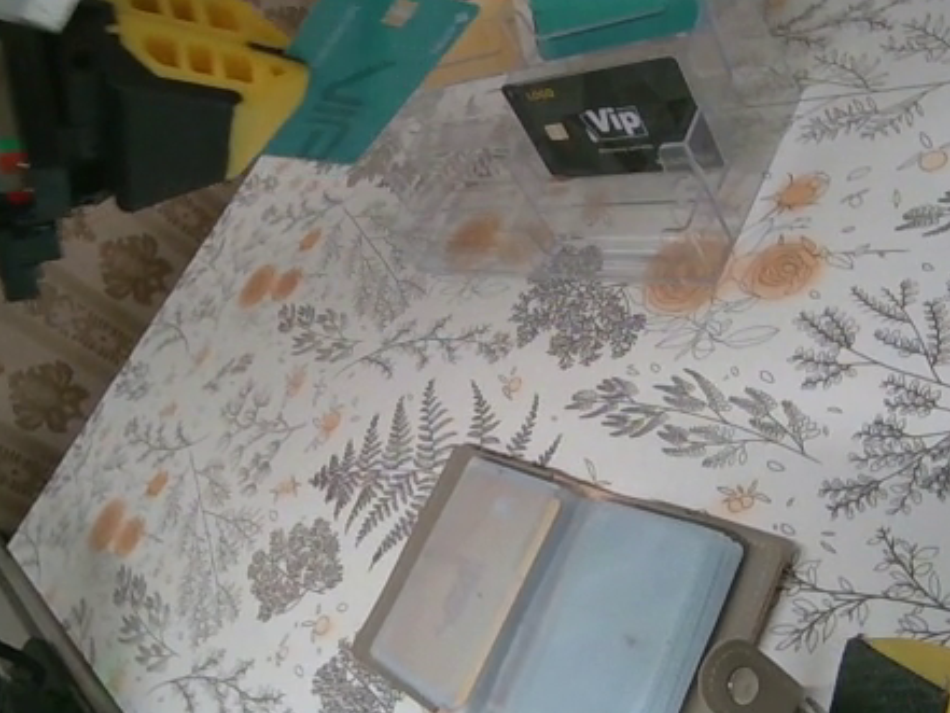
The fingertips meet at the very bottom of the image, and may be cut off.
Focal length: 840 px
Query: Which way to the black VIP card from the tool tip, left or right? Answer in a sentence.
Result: To center on the black VIP card, the arm must translate right.
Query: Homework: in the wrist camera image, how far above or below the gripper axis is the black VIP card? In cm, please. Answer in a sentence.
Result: Looking through the wrist camera, the vertical separation between the gripper's forward line and the black VIP card is 1.3 cm up.
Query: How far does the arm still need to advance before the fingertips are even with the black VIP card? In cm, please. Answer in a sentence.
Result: In the pointing direction, the distance still to close between the jaws and the black VIP card is 30.4 cm.
